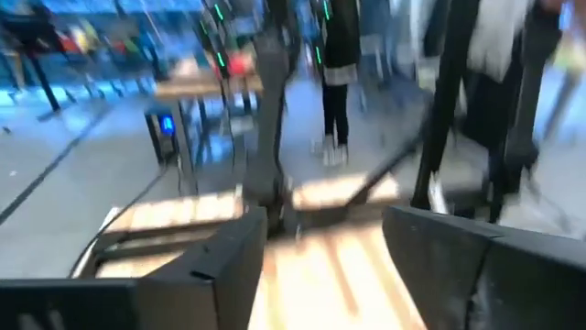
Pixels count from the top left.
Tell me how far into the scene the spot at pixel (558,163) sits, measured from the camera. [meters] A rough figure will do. 2.04
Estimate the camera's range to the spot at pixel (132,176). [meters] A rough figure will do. 2.39
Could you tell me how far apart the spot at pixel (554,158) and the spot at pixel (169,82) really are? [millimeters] 2707
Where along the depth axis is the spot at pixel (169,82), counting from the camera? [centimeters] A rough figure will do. 189
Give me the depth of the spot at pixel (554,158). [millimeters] 2097
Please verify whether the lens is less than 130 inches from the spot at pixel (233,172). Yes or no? yes
